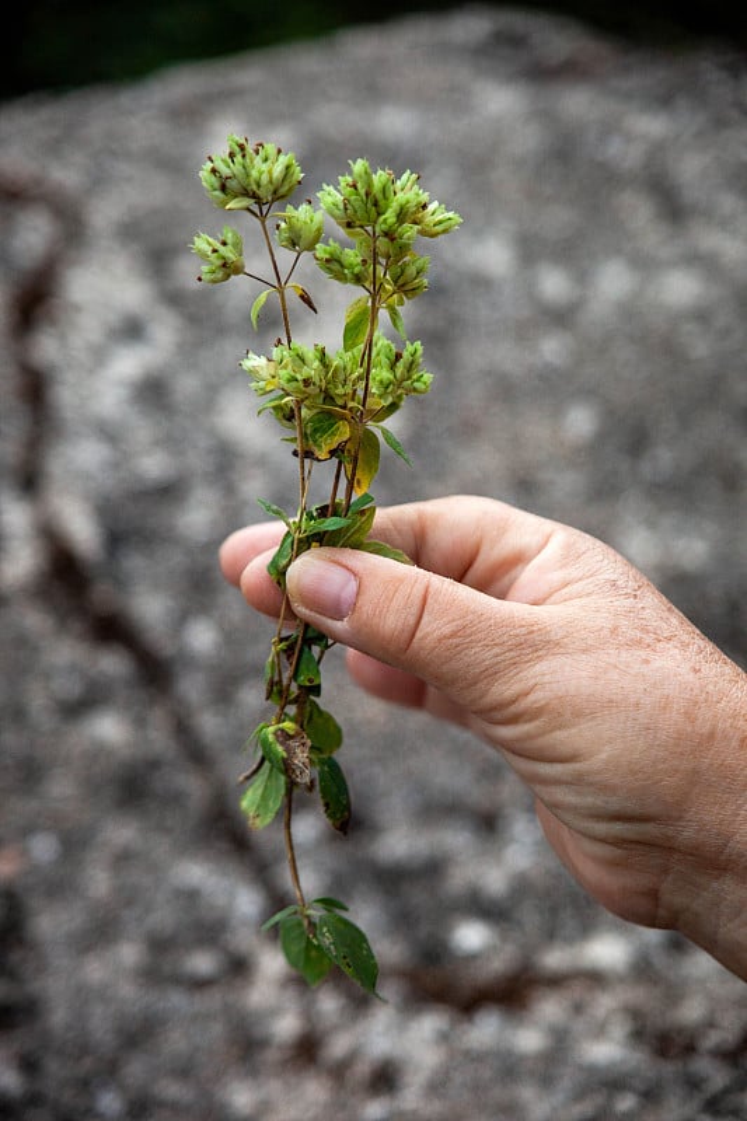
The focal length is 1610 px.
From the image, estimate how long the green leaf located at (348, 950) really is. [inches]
0.8 in
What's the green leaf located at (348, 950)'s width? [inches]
0.4 in
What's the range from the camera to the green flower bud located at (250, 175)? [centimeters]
31.8 cm
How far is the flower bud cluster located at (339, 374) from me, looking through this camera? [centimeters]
32.9 cm
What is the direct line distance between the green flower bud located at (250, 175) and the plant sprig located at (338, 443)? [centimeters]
5.8 cm
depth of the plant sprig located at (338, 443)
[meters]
0.340 m
